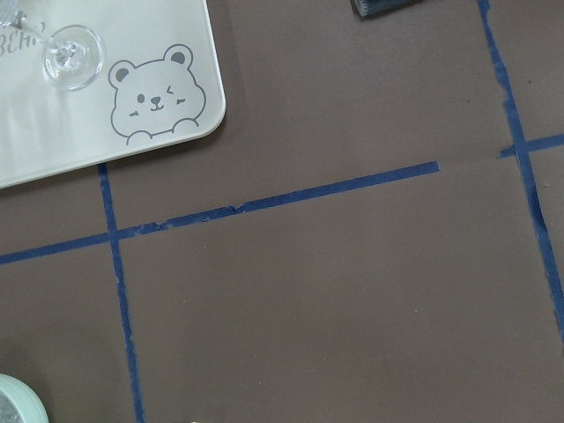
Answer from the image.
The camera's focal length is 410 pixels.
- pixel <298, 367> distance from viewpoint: 38 centimeters
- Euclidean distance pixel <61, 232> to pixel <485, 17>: 47 centimeters
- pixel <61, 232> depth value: 43 centimeters
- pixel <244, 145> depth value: 40 centimeters
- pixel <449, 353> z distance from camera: 36 centimeters
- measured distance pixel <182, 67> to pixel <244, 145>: 11 centimeters
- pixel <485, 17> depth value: 38 centimeters
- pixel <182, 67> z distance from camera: 42 centimeters
